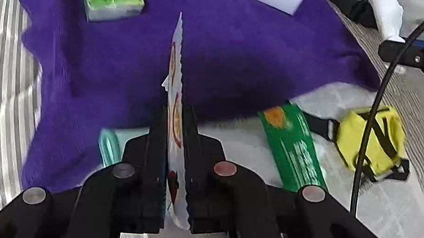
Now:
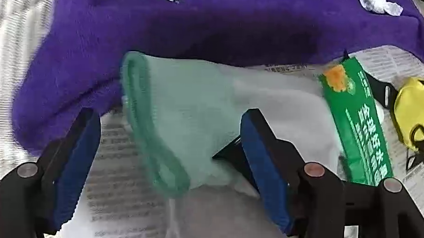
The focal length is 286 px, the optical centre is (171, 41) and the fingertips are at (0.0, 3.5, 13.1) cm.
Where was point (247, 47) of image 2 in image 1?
[200, 108]
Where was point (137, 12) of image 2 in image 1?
[107, 93]
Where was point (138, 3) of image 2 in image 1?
[107, 85]
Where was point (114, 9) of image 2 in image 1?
[89, 96]
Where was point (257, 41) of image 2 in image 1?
[208, 102]
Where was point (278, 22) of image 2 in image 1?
[225, 79]
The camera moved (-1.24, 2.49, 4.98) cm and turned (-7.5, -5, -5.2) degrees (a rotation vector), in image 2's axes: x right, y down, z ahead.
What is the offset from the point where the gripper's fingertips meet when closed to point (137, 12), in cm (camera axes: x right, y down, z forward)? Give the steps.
In image 1: (107, 93)
Lens distortion: too large to triangulate
Estimated depth: about 13.8 cm
Right of the camera = (x - centre x) * depth / focal length = (137 - 171) * 13.8 / 286 = -1.6 cm
Down from the camera = (y - centre y) * depth / focal length = (12 - 41) * 13.8 / 286 = -1.4 cm
Offset = (right, down, depth) - fingertips = (-1.6, -1.4, 13.8) - (0.0, 3.5, 13.1) = (-1.6, -4.9, 0.7) cm
Would closing now pinch that exact spot? no
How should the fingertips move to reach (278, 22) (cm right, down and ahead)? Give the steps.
In image 1: (225, 79)
Lens distortion: too large to triangulate
Estimated depth: about 16.1 cm
Right of the camera: about 6.4 cm
Down from the camera: about -1.1 cm
Offset = (right, down, depth) - fingertips = (6.4, -1.1, 16.1) - (0.0, 3.5, 13.1) = (6.4, -4.6, 3.0) cm
Would closing now pinch that exact spot? no
